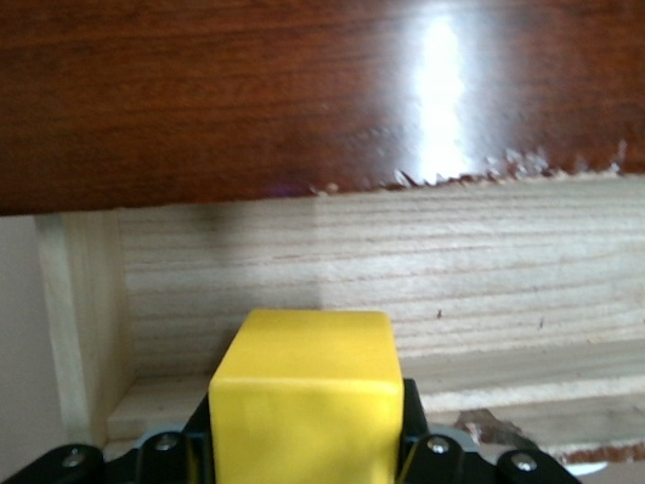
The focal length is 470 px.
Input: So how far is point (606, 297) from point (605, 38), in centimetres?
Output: 15.2 centimetres.
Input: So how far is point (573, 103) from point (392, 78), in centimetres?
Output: 5.6 centimetres.
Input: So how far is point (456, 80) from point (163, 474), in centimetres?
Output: 12.8 centimetres.
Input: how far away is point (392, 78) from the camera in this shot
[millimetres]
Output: 135 millimetres.
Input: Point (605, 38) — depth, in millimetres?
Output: 136 millimetres.
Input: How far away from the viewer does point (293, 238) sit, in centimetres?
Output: 22.9 centimetres.
